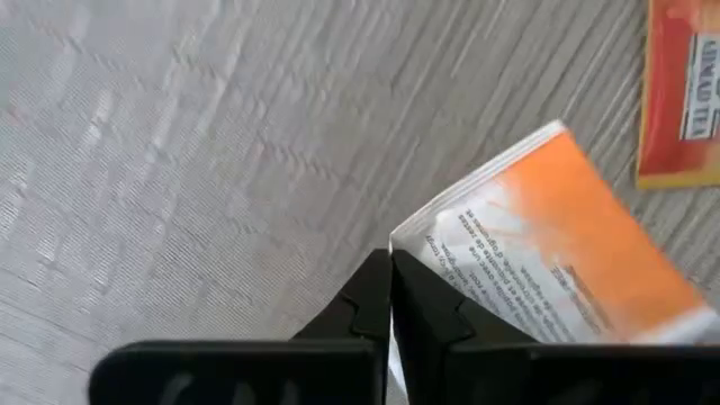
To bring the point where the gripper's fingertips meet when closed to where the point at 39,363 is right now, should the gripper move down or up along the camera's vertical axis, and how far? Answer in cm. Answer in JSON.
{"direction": "down", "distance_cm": 4.1}

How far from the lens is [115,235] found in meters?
0.128

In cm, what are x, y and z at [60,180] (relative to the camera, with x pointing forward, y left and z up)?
(12.5, 10.5, 0.9)

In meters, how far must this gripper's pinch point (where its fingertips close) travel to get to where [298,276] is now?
0.040

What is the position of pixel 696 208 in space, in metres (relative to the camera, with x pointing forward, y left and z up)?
(0.128, -0.119, -0.001)

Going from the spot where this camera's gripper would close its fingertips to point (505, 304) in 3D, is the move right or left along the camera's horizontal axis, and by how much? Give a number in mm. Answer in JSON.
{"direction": "right", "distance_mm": 28}

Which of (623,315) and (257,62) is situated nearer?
(623,315)

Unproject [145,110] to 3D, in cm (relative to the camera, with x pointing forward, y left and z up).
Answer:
(12.1, 7.3, 3.2)

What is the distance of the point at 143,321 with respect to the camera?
0.134 m

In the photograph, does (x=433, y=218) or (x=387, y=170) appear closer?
(x=433, y=218)

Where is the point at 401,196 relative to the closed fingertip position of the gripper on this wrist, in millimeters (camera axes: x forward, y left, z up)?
(17, -3, 22)

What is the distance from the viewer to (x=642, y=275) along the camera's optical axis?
0.095 metres

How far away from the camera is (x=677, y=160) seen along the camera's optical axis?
0.125 m

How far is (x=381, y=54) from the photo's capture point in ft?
0.390

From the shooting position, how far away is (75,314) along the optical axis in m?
0.133

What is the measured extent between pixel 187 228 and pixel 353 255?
0.195ft

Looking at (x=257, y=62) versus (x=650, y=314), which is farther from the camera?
(x=257, y=62)

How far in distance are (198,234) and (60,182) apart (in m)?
0.051

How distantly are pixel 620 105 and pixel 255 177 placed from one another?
0.414 feet

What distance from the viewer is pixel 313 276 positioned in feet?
0.430

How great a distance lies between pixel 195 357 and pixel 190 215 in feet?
0.340

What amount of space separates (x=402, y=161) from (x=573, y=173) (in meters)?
0.051

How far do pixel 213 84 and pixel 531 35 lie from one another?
0.347ft

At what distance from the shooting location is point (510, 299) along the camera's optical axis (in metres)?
0.097

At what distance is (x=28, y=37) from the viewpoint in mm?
118
